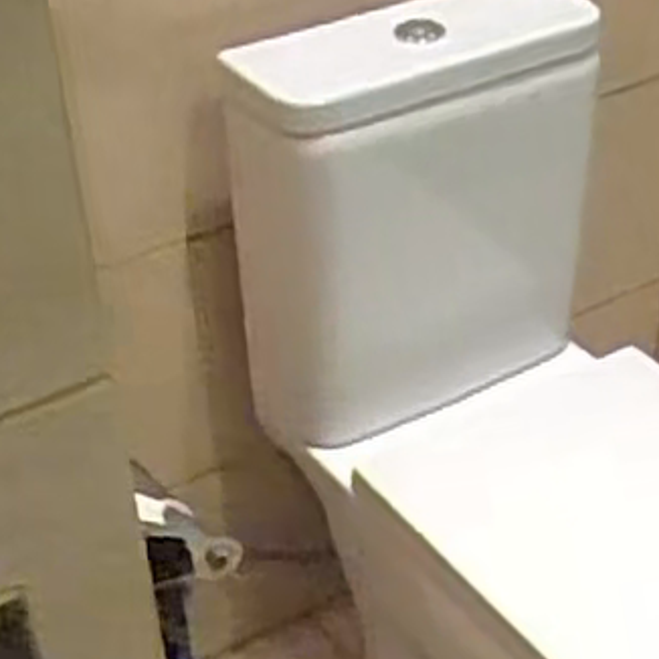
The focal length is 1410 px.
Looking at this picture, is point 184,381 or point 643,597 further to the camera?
point 184,381

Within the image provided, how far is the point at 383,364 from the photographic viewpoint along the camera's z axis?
61.96 inches

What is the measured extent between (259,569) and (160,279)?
40.0cm

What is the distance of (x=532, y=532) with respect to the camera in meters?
1.241

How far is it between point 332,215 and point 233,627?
58.4 cm

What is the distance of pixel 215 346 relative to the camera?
5.084 ft

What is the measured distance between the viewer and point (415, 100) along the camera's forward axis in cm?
125.4

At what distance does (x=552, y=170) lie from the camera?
1414 millimetres

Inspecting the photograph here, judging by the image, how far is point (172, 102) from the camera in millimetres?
1366

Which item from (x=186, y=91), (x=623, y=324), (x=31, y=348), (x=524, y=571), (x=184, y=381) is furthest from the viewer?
(x=623, y=324)

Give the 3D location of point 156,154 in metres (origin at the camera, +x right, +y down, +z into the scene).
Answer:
(-0.172, -0.174, 1.416)

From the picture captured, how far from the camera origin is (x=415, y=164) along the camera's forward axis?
129.5 cm

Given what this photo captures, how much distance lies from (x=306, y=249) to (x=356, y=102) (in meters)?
0.208

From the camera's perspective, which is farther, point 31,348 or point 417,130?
point 417,130

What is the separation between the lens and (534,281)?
1560mm

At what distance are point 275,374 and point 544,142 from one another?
41.3 cm

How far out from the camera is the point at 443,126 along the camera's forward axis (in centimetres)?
126.2

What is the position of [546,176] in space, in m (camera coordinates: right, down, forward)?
(0.216, -0.152, 1.409)

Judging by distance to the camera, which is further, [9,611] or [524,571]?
[524,571]

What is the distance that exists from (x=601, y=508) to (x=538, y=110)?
0.372 metres

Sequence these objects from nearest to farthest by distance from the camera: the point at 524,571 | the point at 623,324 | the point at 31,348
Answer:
the point at 31,348 → the point at 524,571 → the point at 623,324

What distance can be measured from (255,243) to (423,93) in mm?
253

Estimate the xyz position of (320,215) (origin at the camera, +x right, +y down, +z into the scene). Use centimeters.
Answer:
(-0.9, -10.8, 134.2)
